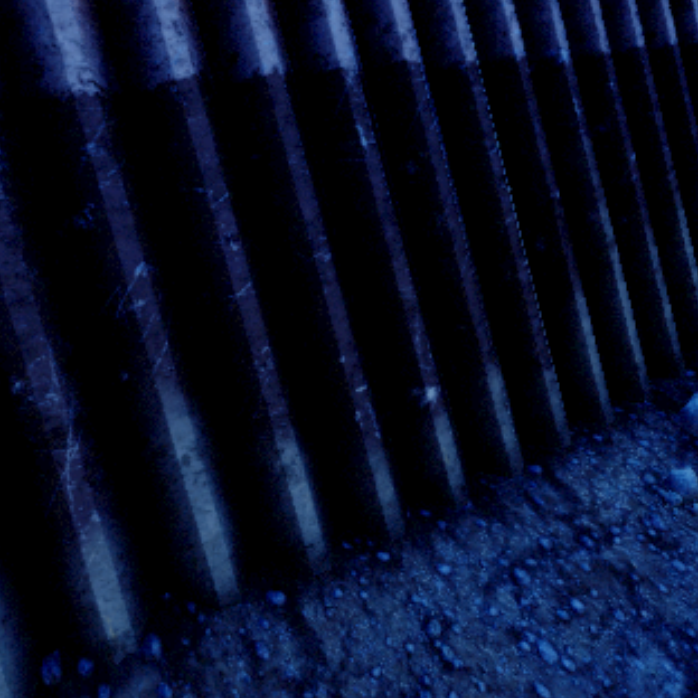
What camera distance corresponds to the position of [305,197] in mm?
3989

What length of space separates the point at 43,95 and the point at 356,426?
230 cm

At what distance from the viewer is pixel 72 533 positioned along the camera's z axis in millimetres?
3413

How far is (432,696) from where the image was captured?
140 inches

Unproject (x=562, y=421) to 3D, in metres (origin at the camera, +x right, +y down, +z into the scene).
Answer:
(1.52, 0.50, 4.97)

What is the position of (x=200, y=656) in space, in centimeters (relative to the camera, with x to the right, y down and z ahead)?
(-66, 140, 358)

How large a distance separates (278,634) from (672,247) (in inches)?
172

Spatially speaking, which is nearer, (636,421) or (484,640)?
(484,640)

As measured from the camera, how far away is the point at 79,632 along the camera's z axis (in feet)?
11.5

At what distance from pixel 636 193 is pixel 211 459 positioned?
12.8 ft

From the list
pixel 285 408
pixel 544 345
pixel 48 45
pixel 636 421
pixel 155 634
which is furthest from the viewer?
pixel 636 421

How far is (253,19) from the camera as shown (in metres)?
3.85

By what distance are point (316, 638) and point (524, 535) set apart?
4.58 feet

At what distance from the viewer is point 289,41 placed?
411cm

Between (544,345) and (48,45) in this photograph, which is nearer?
(48,45)

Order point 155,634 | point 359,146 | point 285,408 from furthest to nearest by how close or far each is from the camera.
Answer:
point 359,146
point 285,408
point 155,634

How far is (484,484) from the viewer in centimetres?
467

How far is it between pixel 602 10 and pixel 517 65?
4.66ft

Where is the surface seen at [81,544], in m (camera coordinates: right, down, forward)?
(-1.15, 0.84, 3.42)

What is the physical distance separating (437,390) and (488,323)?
0.69 meters

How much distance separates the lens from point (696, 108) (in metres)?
6.17

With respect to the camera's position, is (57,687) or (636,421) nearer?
(57,687)

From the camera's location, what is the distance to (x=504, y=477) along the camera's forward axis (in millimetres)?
4728
